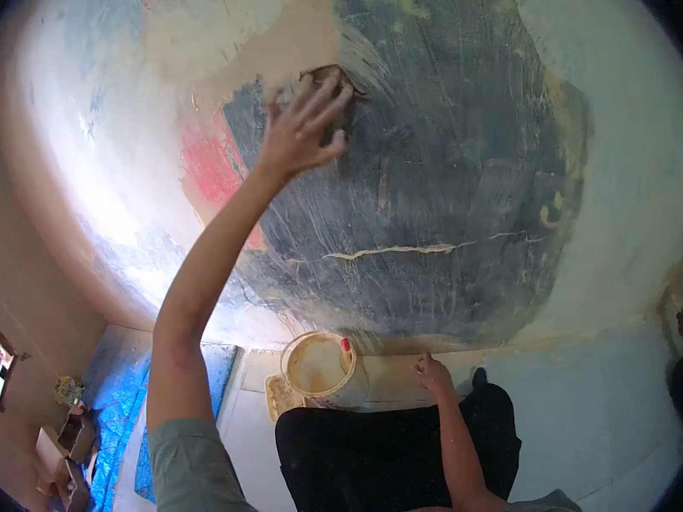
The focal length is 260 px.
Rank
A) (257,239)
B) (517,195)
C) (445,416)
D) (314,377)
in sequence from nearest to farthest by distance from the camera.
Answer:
1. (517,195)
2. (445,416)
3. (257,239)
4. (314,377)

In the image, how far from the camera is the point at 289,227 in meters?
0.499

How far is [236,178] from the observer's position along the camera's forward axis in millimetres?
440

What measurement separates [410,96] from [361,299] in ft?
1.453

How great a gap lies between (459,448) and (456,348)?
365 mm

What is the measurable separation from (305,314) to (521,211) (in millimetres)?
566

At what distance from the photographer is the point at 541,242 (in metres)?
0.406

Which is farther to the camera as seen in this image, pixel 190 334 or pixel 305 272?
pixel 305 272

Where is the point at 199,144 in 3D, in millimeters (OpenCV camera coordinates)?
(-257, -206, 398)

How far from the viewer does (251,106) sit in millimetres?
342

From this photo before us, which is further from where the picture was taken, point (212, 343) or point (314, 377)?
point (212, 343)

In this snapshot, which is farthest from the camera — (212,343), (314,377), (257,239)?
(212,343)

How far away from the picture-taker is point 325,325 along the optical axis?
0.698 metres

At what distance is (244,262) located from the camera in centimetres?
58.7

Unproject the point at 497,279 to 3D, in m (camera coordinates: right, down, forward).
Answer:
(0.336, 0.048, 0.490)

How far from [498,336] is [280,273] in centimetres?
60.7

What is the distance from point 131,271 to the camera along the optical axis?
2.478 ft

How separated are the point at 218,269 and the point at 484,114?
1.352 ft

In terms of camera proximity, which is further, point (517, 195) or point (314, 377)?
point (314, 377)

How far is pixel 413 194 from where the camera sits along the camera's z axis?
40.8 cm

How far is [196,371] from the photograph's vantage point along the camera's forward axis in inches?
8.30

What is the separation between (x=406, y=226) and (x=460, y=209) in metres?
0.100

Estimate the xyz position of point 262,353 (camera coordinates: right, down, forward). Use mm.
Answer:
(-289, 362, 894)
